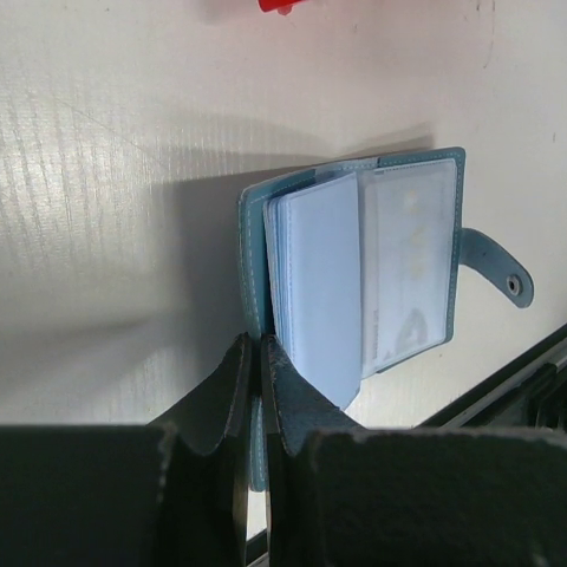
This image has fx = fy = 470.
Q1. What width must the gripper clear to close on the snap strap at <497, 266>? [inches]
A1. 0.6 in

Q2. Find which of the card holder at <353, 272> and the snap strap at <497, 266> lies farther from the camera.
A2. the snap strap

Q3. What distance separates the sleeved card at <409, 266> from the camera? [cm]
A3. 20.9 cm

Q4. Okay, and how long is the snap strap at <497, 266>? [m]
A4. 0.042 m

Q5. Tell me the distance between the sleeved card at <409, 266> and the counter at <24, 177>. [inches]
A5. 6.2 in

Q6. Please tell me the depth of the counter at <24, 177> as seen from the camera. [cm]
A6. 11.6 cm

